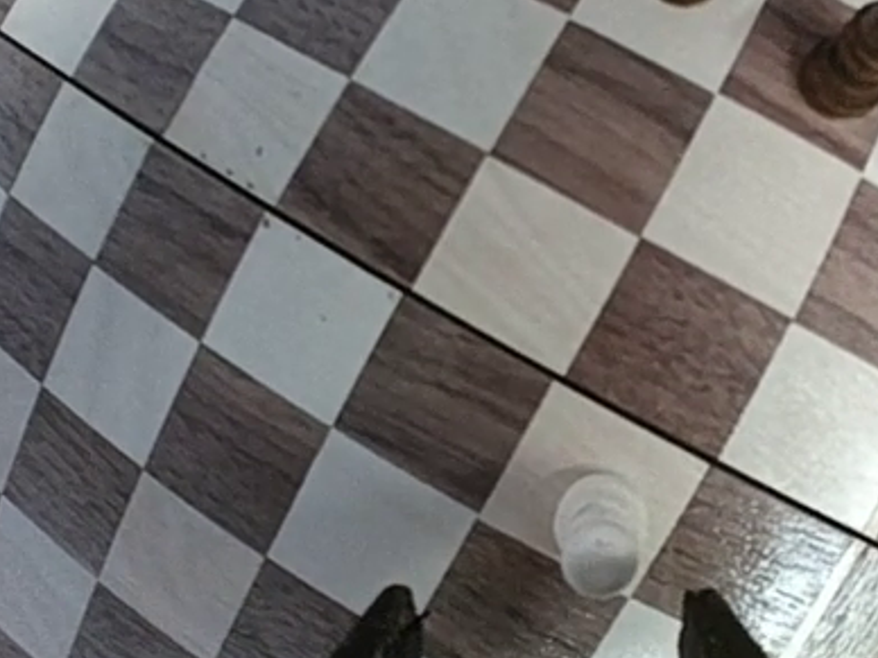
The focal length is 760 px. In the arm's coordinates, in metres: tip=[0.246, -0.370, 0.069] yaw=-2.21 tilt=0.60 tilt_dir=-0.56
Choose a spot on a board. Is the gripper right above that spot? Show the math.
Board: at (293, 218)
Spot straight below the gripper: (561, 564)
Gap right in the image ≈ -0.050 m
Gap up in the image ≈ 0.062 m
Image right, in the arm's axes = (cos(yaw), sin(yaw)) = (cos(-2.21), sin(-2.21)) = (-0.597, -0.803)
Image up, in the arm's axes = (-sin(yaw), cos(yaw)) = (0.803, -0.597)
Move = gap right · image right + gap up · image up = -0.050 · (-0.597, -0.803) + 0.062 · (0.803, -0.597) = (0.080, 0.003) m
New position = tip + move = (0.246, -0.370) + (0.080, 0.003) = (0.326, -0.367) m
Distance to move = √(0.080² + 0.003²) = 0.080 m
Lined up (within 0.02 m)? 0.080 ≥ 0.02, so no
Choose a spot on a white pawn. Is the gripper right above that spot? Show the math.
White pawn: at (600, 523)
Spot straight below the gripper: (561, 564)
Gap right in the image ≈ 0.007 m
Gap up in the image ≈ 0.011 m
Image right, in the arm's axes = (cos(yaw), sin(yaw)) = (cos(-2.21), sin(-2.21)) = (-0.597, -0.803)
Image up, in the arm's axes = (-sin(yaw), cos(yaw)) = (0.803, -0.597)
Move = gap right · image right + gap up · image up = 0.007 · (-0.597, -0.803) + 0.011 · (0.803, -0.597) = (0.005, -0.012) m
New position = tip + move = (0.246, -0.370) + (0.005, -0.012) = (0.251, -0.382) m
Distance to move = √(0.005² + (-0.012)²) = 0.013 m
Lined up (within 0.02 m)? 0.013 < 0.02, so yes
